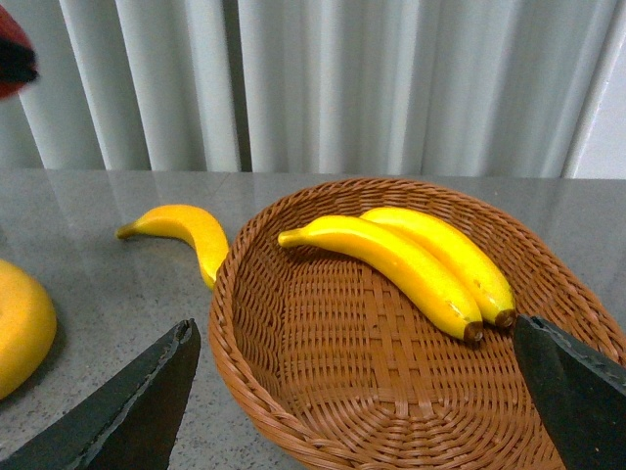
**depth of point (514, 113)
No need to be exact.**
~24 inches.

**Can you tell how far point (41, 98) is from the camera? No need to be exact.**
~24 inches.

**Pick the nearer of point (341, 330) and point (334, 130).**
Point (341, 330).

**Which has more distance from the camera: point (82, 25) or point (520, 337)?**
Point (82, 25).

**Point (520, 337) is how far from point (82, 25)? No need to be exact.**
~27 inches.

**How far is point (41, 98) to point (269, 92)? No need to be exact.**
~14 inches.

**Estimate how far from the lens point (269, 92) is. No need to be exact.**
~24 inches.

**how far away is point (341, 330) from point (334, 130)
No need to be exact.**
~16 inches.

